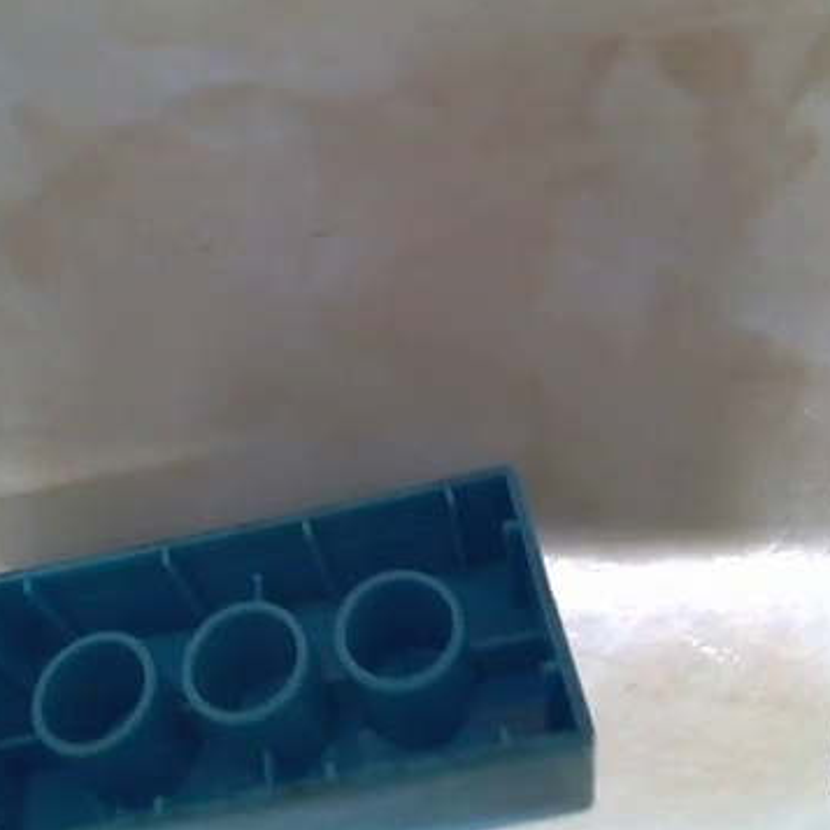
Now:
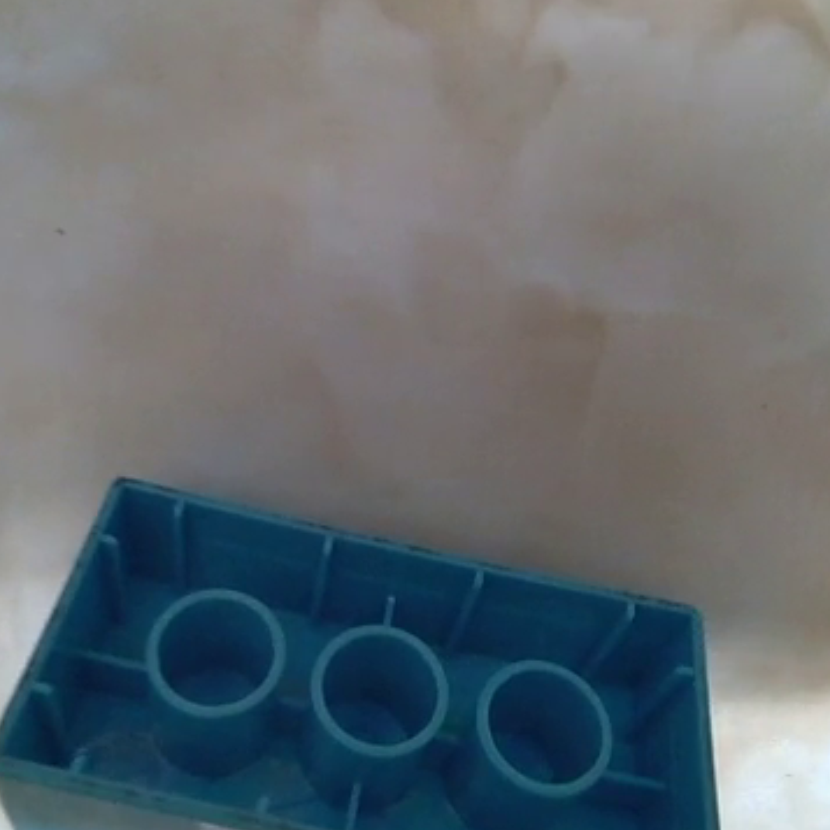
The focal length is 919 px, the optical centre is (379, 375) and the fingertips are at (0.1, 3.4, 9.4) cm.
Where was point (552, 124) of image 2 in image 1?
[795, 192]
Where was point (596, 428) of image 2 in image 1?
[778, 463]
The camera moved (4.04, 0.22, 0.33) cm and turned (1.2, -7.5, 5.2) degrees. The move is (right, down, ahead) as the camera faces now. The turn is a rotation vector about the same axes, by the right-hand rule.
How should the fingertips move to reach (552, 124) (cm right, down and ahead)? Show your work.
In image 1: (795, 192)
Lens distortion: small
Without the rotation = (795, 192) rotated by (-1.2, 7.5, -5.2) degrees = (928, 155)
Parallax in x = 928 - 552 = 376 px
Pixels from centre = 928 - 379 = 549 px
Depth = (focal length * move right - pixels from centre * move ahead) / parallax = (919 * 4.04 - 549 * 0.33) / 376 = (3712.76 - 181.17) / 376 = 3531.59 / 376 = 9.4 cm
Right of the camera = (x - centre x) * depth / focal length = (552 - 379) * 9.4 / 919 = 1.8 cm
Down from the camera = (y - centre y) * depth / focal length = (124 - 375) * 9.4 / 919 = -2.6 cm
From the fingertips = (right, down, depth) - fingertips = (1.8, -2.6, 9.4) - (0.1, 3.4, 9.4) = (1.7, -6.0, 0.0) cm
If I closed now, would that point be between the fingertips? no
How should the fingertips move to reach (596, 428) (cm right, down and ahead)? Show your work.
In image 1: (778, 463)
Lens distortion: small
Without the rotation = (778, 463) rotated by (-1.2, 7.5, -5.2) degrees = (939, 444)
Parallax in x = 939 - 596 = 343 px
Pixels from centre = 939 - 379 = 560 px
Depth = (focal length * move right - pixels from centre * move ahead) / parallax = (919 * 4.04 - 560 * 0.33) / 343 = (3712.76 - 184.8) / 343 = 3527.96 / 343 = 10.3 cm
Right of the camera = (x - centre x) * depth / focal length = (596 - 379) * 10.3 / 919 = 2.4 cm
Down from the camera = (y - centre y) * depth / focal length = (428 - 375) * 10.3 / 919 = 0.6 cm
From the fingertips = (right, down, depth) - fingertips = (2.4, 0.6, 10.3) - (0.1, 3.4, 9.4) = (2.3, -2.8, 0.9) cm
If I closed now, would that point be between the fingertips? no
